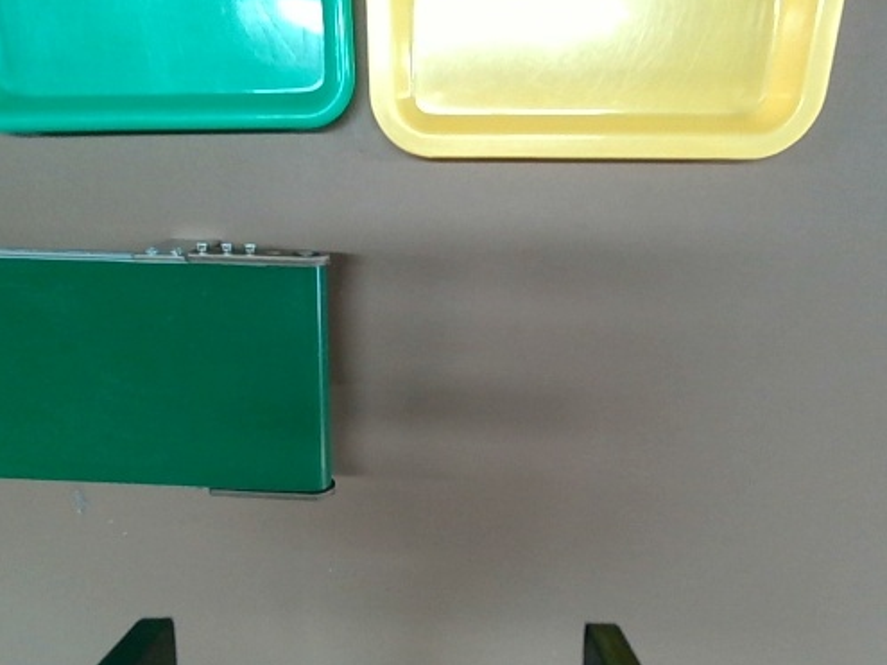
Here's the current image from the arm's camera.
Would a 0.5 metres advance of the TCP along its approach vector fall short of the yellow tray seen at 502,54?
no

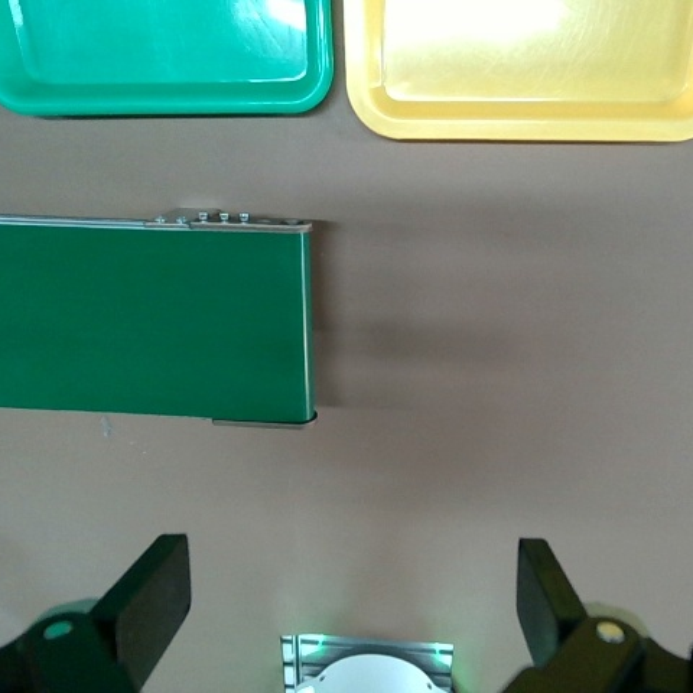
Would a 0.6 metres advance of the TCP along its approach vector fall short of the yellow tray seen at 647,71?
no

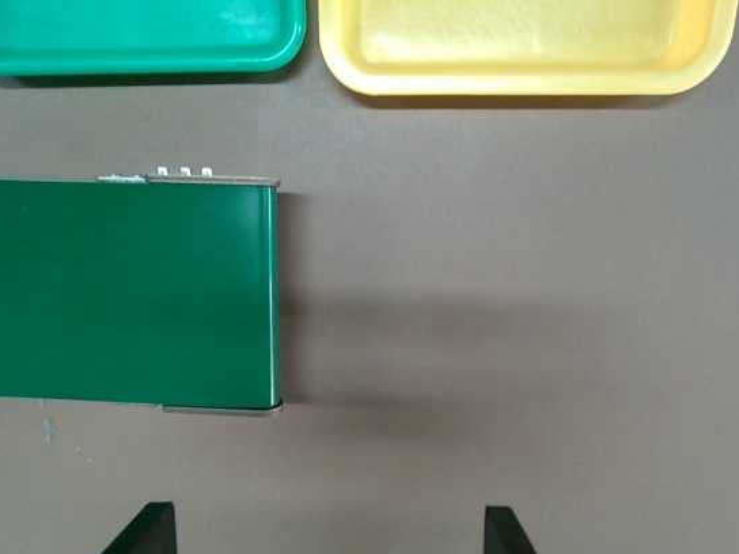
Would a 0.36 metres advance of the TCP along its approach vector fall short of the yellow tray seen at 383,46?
no

